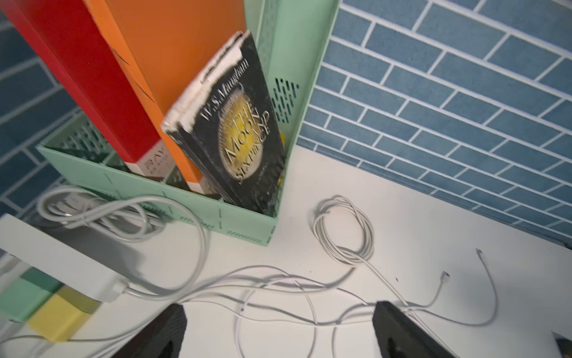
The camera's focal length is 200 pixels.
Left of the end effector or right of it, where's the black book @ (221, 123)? left
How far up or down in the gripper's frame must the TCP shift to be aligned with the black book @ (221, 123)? up 45 mm
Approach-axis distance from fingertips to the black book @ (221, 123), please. 168 mm
